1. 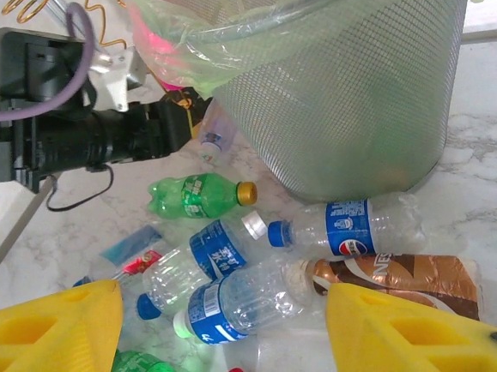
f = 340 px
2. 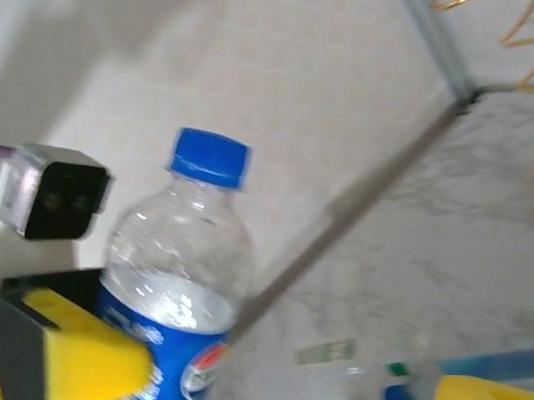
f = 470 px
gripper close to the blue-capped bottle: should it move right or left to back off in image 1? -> left
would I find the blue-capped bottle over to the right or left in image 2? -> left
